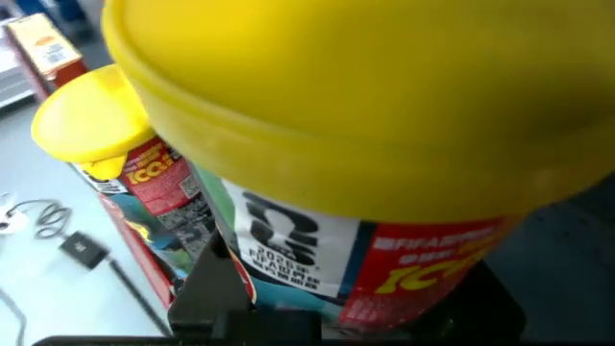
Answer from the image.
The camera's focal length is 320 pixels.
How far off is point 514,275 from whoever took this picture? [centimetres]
30.5 cm
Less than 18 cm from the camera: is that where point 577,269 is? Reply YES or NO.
NO
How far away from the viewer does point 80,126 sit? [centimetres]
14.3 cm
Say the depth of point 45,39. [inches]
14.5 in
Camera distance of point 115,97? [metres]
0.153 m
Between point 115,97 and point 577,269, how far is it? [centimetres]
40.2 cm
